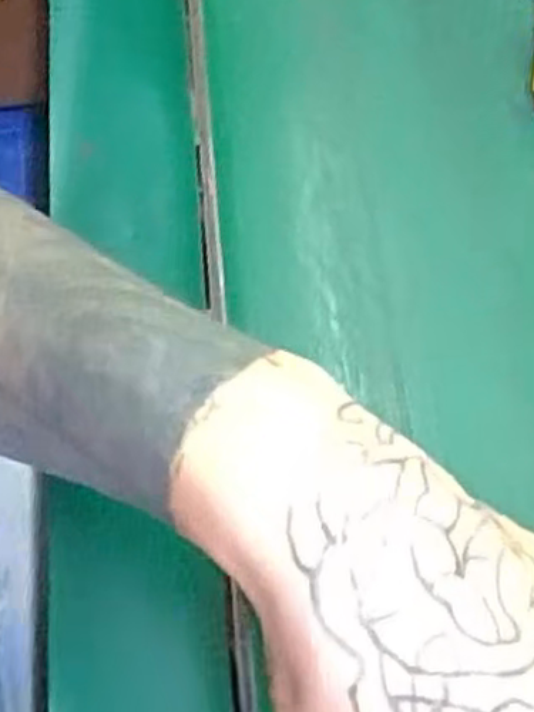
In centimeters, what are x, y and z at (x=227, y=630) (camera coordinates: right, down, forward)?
(-1.2, 7.7, 29.1)

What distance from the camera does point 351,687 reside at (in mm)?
205

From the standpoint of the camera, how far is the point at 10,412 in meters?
0.235

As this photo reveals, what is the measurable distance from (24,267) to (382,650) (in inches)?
4.69

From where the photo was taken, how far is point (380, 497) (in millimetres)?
212

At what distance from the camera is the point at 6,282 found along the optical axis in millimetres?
237

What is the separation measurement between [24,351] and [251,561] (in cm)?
7.0

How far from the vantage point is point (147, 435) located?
8.44 inches

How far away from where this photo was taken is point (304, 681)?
0.210m

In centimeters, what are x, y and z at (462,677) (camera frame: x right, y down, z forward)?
(3.8, 6.3, 20.8)

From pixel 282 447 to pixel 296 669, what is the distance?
0.044 metres

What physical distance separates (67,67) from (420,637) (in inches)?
10.20

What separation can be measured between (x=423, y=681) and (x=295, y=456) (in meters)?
0.050

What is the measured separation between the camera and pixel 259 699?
0.289m

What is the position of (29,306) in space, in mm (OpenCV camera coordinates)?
(-56, -12, 233)

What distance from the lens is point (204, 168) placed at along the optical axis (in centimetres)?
34.6

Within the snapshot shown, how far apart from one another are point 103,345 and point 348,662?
8.3 cm

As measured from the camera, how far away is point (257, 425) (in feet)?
0.701
